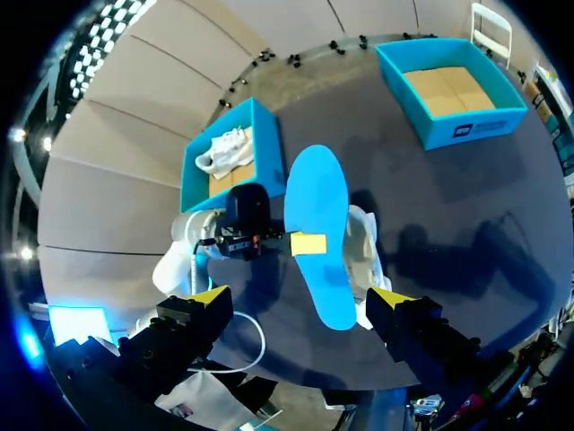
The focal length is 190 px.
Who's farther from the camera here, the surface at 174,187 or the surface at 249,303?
the surface at 174,187
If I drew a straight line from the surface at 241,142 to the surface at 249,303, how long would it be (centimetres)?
approx. 53 centimetres
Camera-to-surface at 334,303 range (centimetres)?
approx. 24 centimetres
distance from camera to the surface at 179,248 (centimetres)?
approx. 32 centimetres
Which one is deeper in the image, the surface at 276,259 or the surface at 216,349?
the surface at 216,349
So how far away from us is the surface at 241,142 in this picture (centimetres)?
approx. 56 centimetres
